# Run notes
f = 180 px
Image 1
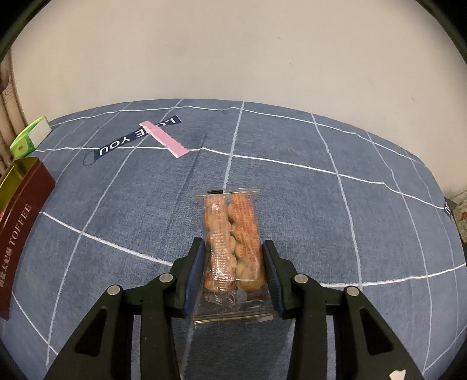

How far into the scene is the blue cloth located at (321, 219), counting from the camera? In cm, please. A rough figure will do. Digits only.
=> 15
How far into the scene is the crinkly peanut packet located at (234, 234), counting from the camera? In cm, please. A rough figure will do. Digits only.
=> 11
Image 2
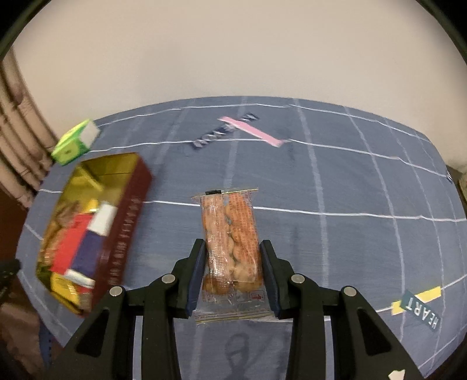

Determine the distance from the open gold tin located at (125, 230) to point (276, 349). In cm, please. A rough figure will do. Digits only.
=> 22
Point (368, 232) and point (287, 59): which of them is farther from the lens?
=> point (287, 59)
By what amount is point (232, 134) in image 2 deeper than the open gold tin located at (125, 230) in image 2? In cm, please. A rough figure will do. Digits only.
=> 10
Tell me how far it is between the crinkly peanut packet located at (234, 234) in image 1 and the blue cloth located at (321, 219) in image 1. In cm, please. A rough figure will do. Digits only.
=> 8
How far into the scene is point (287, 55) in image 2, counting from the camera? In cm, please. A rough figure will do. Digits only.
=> 27
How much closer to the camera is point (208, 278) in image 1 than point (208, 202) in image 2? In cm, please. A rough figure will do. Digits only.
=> 3
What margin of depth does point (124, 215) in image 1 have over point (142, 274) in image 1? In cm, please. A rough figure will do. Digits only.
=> 3
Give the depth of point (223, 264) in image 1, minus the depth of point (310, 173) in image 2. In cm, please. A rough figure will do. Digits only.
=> -14
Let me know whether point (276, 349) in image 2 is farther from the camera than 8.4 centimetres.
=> yes
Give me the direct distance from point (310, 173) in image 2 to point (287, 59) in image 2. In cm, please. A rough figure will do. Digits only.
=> 26
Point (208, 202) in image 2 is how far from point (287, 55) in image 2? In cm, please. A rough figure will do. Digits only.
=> 36
